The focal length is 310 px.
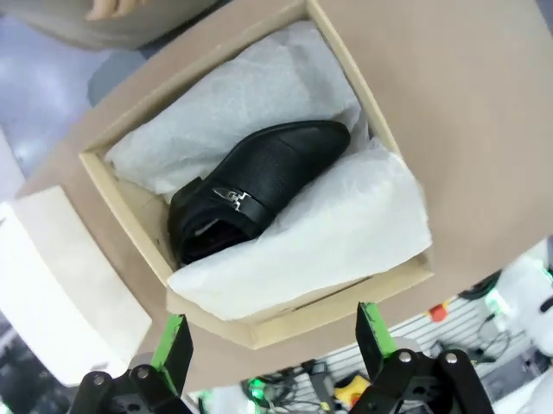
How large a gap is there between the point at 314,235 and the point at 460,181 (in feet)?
0.872

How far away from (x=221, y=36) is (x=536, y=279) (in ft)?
2.550

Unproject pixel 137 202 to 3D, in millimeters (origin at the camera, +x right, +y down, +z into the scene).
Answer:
(-194, -18, 413)

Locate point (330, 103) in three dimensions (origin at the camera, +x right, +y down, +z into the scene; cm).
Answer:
(6.4, -13.3, 35.5)

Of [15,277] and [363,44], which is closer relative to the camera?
[363,44]

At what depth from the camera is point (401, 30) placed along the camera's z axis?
0.366 meters

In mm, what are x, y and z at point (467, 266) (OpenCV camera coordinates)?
(341, 91, 486)

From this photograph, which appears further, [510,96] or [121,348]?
[121,348]

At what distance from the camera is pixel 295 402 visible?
2.565 feet

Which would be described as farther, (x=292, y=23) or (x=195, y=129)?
(x=195, y=129)

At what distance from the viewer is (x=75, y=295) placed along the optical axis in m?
0.424

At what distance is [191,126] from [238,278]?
197mm

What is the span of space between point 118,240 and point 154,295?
4.89 inches

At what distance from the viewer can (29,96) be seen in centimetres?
136.1

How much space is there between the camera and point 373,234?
38.1cm

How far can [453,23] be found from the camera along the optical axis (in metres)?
0.351

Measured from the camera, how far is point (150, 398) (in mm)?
80

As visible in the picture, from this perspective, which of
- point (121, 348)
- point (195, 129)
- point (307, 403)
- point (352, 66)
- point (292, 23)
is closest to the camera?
point (352, 66)

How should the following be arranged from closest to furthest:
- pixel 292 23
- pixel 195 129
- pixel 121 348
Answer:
pixel 292 23, pixel 195 129, pixel 121 348

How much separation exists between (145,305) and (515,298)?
2.592 feet

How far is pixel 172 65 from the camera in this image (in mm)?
406

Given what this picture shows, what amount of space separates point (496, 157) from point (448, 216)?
0.130 metres

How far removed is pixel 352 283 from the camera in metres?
0.507
